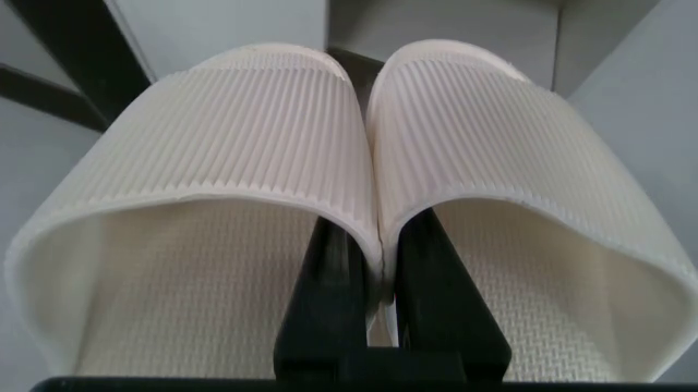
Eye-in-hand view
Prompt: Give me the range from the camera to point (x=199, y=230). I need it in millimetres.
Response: 157

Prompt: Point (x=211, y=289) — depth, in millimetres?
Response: 148

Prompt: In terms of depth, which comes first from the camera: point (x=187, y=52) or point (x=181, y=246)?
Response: point (x=181, y=246)

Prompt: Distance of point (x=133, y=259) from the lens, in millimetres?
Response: 144

